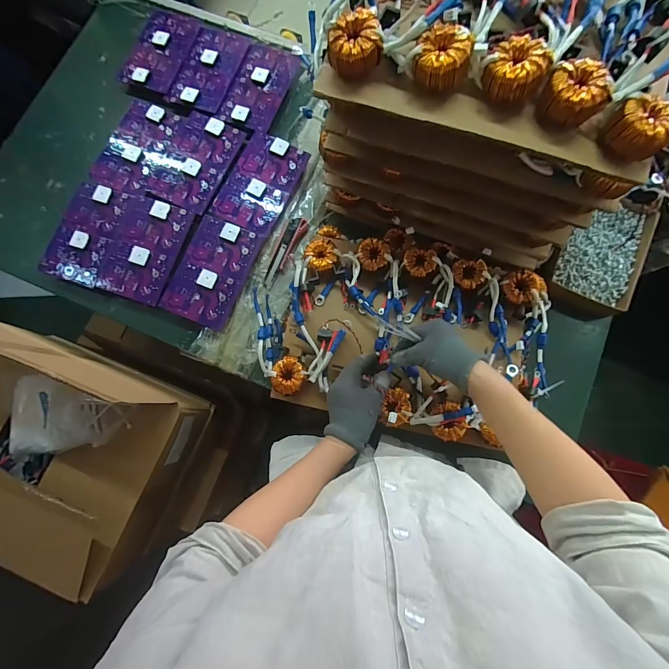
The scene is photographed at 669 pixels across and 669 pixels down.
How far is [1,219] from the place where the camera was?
705mm

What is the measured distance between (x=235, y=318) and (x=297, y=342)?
14.4 centimetres

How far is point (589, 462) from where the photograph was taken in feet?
1.140

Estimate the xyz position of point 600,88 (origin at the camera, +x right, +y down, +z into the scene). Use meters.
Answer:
(0.273, -0.253, 0.350)

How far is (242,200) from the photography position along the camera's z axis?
2.164 ft

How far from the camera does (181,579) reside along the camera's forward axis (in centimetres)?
30.4

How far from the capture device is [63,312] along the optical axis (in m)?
1.664

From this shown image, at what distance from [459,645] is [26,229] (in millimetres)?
957

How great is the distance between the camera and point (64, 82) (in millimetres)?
722

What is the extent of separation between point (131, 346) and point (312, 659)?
908mm

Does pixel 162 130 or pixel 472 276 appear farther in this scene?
pixel 162 130

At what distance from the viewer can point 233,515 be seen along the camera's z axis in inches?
15.24

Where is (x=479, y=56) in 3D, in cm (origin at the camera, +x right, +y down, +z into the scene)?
(16.0, -30.7, 37.6)

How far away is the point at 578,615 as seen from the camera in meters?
0.229

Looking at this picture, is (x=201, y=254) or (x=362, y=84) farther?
(x=201, y=254)

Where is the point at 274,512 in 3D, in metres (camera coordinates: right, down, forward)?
(-0.068, 0.202, 0.386)

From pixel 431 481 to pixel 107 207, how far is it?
753 millimetres

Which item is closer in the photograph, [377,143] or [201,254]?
[377,143]

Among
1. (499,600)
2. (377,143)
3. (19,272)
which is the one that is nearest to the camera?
(499,600)

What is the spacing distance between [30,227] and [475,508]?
0.931 meters

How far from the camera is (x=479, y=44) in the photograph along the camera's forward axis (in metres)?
0.365

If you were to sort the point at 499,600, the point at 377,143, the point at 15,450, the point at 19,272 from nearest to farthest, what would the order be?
the point at 499,600 < the point at 377,143 < the point at 15,450 < the point at 19,272

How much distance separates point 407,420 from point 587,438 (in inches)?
71.62
